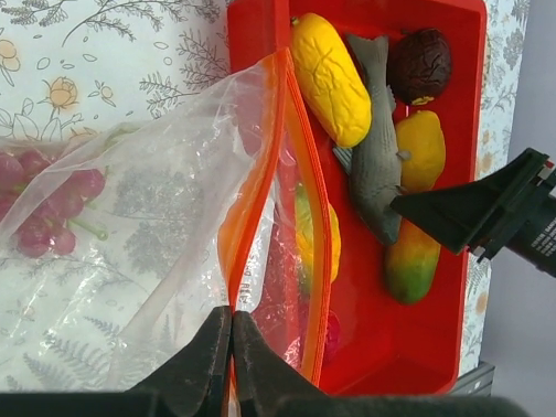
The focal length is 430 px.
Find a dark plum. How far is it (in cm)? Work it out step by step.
Position in the image: (418, 63)
Edges: (419, 30), (419, 99)
Size in pixels = 99 - 30 = 69 px
Physical size ≈ 6.6 cm
Depth = focal length * physical size / size in pixels = 430 * 6.6 / 69 = 41.1 cm
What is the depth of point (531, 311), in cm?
73.9
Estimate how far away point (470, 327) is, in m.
0.724
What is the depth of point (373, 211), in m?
0.439
